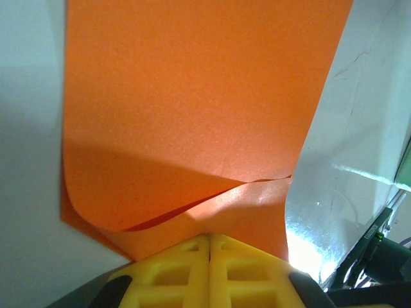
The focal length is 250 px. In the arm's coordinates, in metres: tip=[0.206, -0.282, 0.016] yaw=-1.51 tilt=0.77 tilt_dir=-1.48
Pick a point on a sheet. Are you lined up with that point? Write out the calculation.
Sheet: at (193, 115)
Spot straight below the gripper: (207, 245)
Error right in the image ~ -0.005 m
Error up in the image ~ 0.051 m
Image right, in the arm's axes = (cos(yaw), sin(yaw)) = (cos(-1.51), sin(-1.51)) = (0.061, -0.998)
Image up, in the arm's axes = (-sin(yaw), cos(yaw)) = (0.998, 0.061)
Move = error right * image right + error up * image up = -0.005 * (0.061, -0.998) + 0.051 * (0.998, 0.061) = (0.051, 0.008) m
Goal = tip + move = (0.206, -0.282) + (0.051, 0.008) = (0.257, -0.274) m
Length of the move = sqrt(0.051**2 + 0.008**2) = 0.052 m
Lined up (within 0.02 m)? 0.052 >= 0.02, so no
